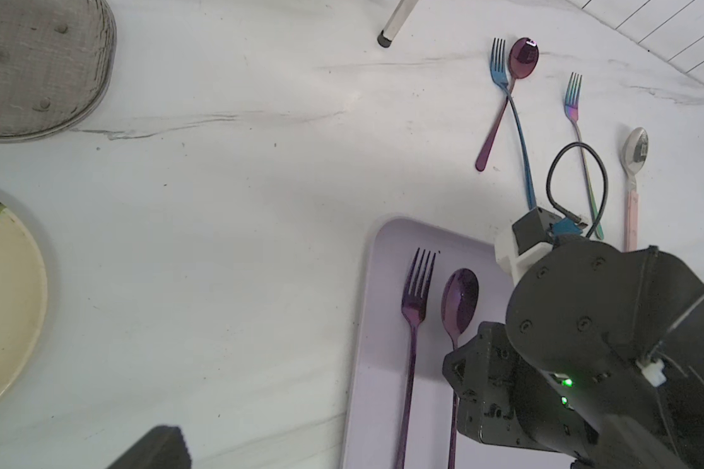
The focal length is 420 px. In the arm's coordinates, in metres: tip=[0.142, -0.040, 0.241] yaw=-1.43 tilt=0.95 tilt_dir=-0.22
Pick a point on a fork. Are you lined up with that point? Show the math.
Fork: at (415, 293)
Spot straight below the gripper: (215, 401)
Error right in the image ≈ 0.155 m
Error up in the image ≈ 0.078 m
Image right, in the arm's axes = (cos(yaw), sin(yaw)) = (cos(-1.43), sin(-1.43)) = (0.140, -0.990)
Image up, in the arm's axes = (-sin(yaw), cos(yaw)) = (0.990, 0.140)
Move = error right × image right + error up × image up = 0.155 × (0.140, -0.990) + 0.078 × (0.990, 0.140) = (0.099, -0.143) m
Target = tip + move = (0.142, -0.040) + (0.099, -0.143) = (0.241, -0.183) m
Distance to move = √(0.099² + (-0.143)²) = 0.174 m
Lined up (within 0.02 m)? 0.174 ≥ 0.02, so no
